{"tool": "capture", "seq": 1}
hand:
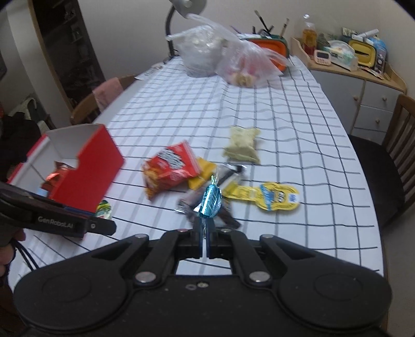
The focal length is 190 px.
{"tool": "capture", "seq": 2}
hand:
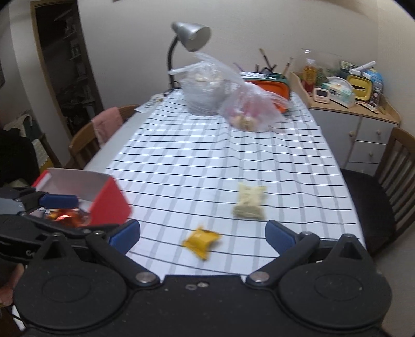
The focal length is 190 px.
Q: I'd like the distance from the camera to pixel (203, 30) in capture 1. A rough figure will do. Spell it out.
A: Sixty centimetres
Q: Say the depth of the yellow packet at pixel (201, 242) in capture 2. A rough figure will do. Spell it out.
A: Thirty-two centimetres
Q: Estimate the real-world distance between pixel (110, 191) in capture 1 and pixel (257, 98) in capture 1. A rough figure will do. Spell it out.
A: Forty-five centimetres
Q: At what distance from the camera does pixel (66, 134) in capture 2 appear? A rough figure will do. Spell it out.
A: One hundred eighty-three centimetres
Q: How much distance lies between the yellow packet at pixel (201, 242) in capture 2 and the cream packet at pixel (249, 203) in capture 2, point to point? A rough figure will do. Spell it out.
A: Eleven centimetres
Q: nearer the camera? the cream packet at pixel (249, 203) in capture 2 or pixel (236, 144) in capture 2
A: The cream packet at pixel (249, 203) in capture 2
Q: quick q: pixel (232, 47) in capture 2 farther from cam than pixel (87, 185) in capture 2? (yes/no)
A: Yes
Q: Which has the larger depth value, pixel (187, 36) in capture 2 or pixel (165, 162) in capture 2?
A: Pixel (187, 36) in capture 2
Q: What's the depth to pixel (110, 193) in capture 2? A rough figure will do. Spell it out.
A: Thirty-four centimetres
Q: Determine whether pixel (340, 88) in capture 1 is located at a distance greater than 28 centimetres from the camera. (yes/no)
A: Yes
